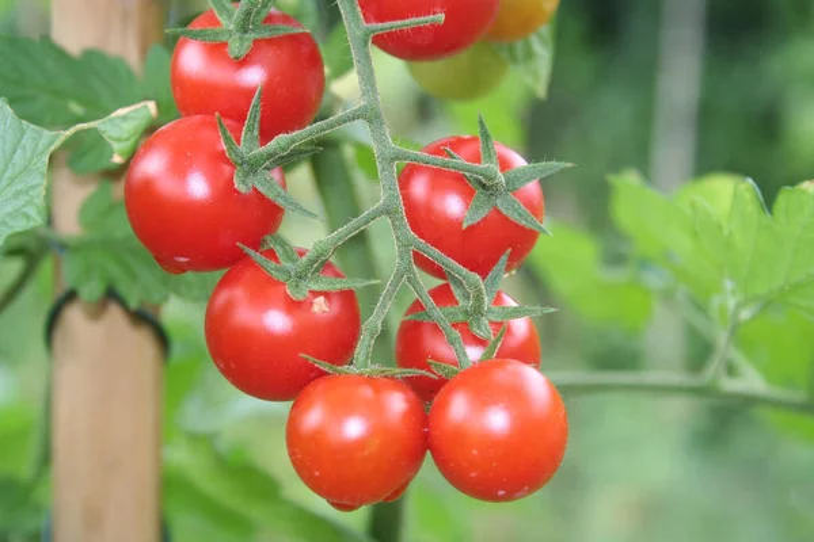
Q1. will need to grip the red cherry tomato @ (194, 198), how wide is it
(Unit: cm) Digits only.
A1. 2.9

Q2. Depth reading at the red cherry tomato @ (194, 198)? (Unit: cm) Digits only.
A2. 28.3

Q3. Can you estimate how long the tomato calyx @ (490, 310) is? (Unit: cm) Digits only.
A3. 2.7

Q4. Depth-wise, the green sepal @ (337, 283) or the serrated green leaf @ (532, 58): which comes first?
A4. green sepal

